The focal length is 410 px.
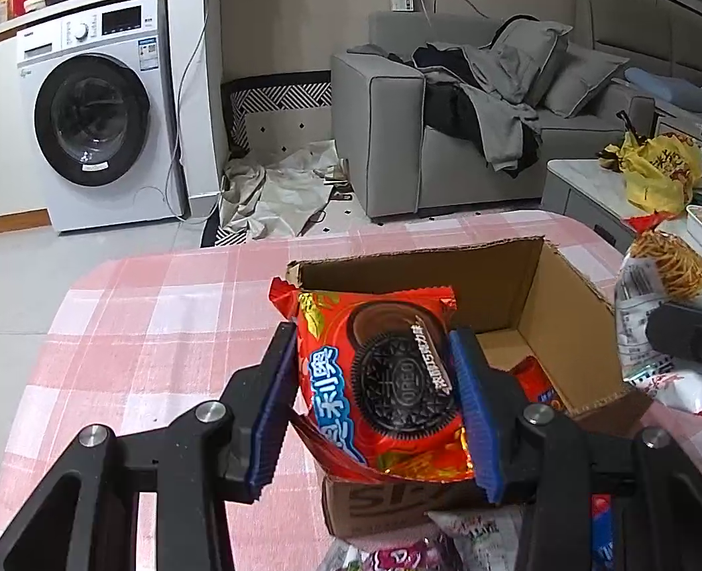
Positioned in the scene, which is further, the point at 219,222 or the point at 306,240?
the point at 219,222

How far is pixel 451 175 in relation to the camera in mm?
1870

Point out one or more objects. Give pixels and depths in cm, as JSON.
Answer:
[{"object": "dark round biscuit", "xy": [384, 384], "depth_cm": 10.9}, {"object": "open brown cardboard box", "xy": [559, 304], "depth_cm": 35.5}]

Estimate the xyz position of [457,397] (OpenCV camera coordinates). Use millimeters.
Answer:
(28, 31, 105)

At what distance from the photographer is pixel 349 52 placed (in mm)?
2143

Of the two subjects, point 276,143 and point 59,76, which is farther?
point 276,143

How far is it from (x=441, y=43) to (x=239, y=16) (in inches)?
51.01

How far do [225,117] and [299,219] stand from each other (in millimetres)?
953

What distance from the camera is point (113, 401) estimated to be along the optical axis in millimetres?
369

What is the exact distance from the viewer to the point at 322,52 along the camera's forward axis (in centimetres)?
220.7

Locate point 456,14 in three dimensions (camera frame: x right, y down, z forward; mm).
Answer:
(683, -1767, 2196)

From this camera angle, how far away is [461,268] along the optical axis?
376mm

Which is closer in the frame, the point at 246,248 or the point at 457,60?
the point at 246,248

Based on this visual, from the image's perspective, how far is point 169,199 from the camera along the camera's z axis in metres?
1.846

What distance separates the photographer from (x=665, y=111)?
1904mm

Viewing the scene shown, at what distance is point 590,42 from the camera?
240.5 centimetres

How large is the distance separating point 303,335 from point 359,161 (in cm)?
183.6

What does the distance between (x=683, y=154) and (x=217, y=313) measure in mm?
1593
